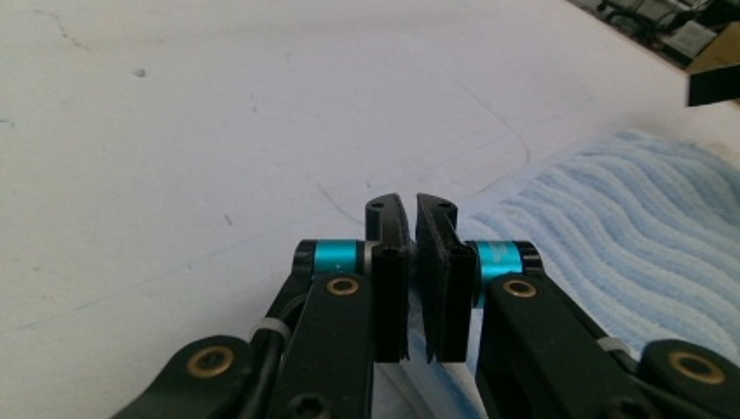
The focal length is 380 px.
Input: Along the viewing direction, how far away is the surface at (14, 175)?
Output: approx. 13.6cm
Input: From the camera, how far is the surface at (505, 28)?
Output: approx. 37.0cm
Input: What is the distance between the camera and the surface at (421, 107)?
Output: approx. 23.7cm
Input: Which is closer to the camera if you compare the surface at (620, 323) and the surface at (501, 364)?
Output: the surface at (501, 364)
Input: distance from camera to the surface at (187, 81)?
Output: approx. 19.4cm
